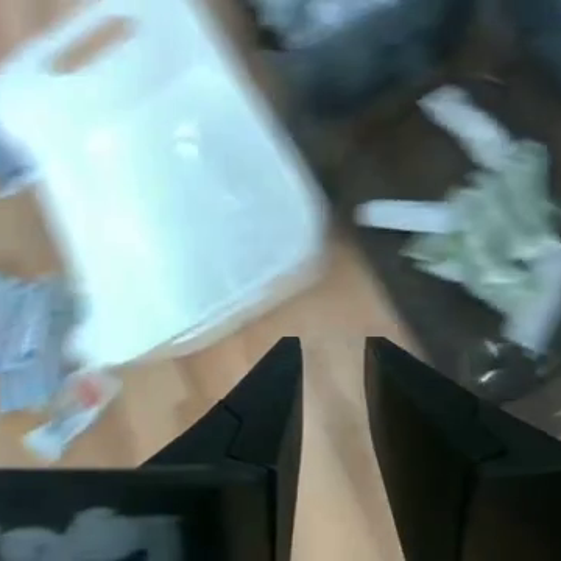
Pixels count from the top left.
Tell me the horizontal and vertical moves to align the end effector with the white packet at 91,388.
0.142m left and 0.126m down
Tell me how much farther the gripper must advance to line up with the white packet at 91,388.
About 0.184m
